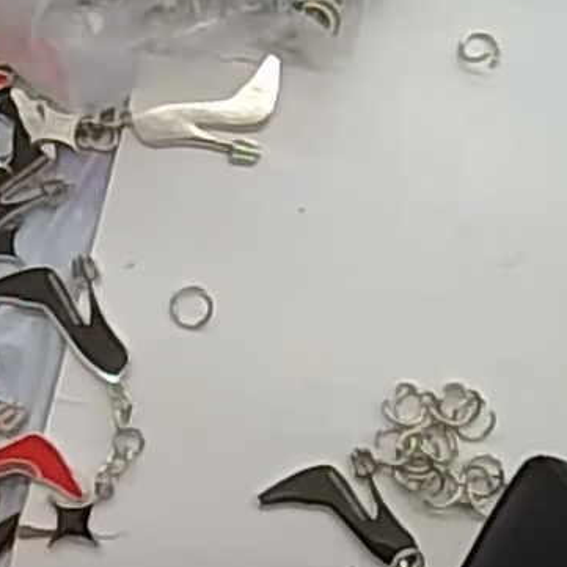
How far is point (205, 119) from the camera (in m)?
0.31
